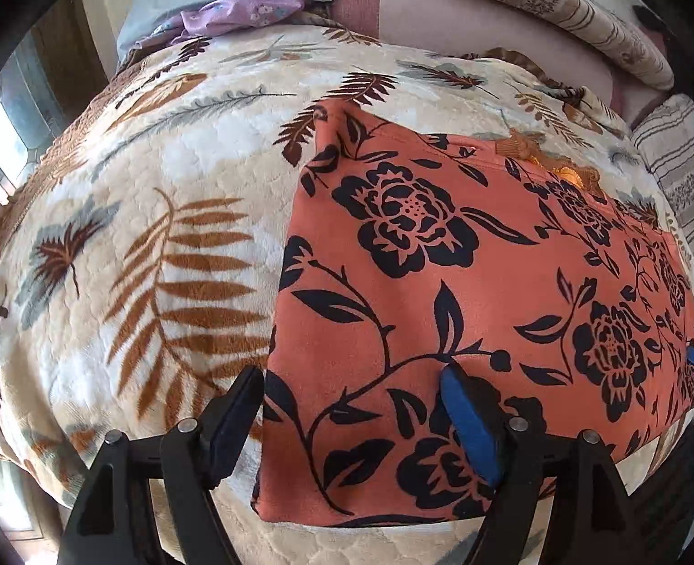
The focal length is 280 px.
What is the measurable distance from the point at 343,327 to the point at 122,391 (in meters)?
0.122

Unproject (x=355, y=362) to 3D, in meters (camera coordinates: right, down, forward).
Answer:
(0.003, 0.029, 0.101)

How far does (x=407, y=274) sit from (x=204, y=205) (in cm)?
13.7

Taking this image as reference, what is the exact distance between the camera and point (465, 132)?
0.765 ft

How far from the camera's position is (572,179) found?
0.208 metres

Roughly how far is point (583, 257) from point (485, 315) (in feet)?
0.350

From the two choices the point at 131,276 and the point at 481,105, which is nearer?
the point at 131,276

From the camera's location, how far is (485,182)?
168 mm

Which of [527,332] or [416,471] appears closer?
[416,471]

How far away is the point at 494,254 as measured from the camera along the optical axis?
13.4 centimetres

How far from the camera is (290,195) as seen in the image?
0.176m

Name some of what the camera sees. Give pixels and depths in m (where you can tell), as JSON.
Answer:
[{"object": "orange garment", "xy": [464, 301], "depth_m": 0.119}, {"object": "lilac cloth", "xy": [242, 13]}, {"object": "striped pillow", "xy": [591, 24]}, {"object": "leaf-patterned blanket", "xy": [146, 210], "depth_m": 0.161}]

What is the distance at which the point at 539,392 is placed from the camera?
3.89 inches

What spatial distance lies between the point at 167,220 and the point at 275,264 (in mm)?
86

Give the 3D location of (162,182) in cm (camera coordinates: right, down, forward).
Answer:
(-14.5, -8.0, 17.5)

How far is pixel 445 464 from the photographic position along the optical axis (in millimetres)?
86

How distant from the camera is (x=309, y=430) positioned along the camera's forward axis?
0.282 feet

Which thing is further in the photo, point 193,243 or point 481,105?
point 481,105
